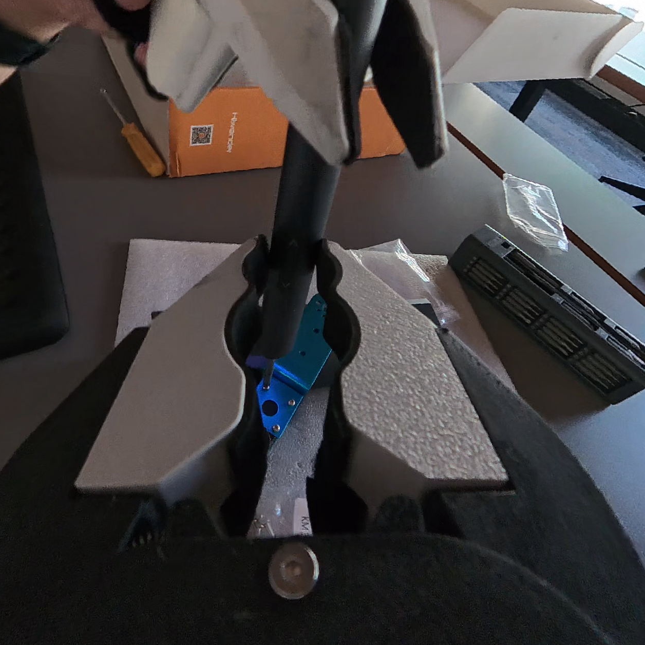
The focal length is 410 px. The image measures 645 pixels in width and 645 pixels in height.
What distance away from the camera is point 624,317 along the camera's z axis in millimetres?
419

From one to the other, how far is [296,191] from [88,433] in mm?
75

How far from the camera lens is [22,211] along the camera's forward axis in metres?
0.268

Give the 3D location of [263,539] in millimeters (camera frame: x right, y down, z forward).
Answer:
(-8, 27, 56)

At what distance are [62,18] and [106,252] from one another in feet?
0.566

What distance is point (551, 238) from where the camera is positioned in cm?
45.8

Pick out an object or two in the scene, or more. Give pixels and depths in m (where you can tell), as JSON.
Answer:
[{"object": "small blue metal bracket", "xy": [287, 387], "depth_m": 0.211}, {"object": "orange box", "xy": [234, 136], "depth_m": 0.351}, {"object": "black bit case", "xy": [554, 328], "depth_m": 0.346}, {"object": "clear bag", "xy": [533, 211]}, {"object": "yellow-handled screwdriver", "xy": [140, 147], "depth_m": 0.351}, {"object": "white foam sheet", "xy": [170, 274], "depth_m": 0.298}]

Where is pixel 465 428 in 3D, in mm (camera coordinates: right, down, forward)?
(24, 18, 76)

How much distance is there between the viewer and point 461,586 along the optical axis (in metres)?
0.053

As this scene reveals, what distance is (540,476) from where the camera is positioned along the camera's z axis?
0.069 meters

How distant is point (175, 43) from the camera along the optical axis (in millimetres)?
98

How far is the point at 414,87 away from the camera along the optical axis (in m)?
0.096

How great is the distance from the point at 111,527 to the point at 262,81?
0.267 ft

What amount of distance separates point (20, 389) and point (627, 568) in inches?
10.65

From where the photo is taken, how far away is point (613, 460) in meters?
0.316
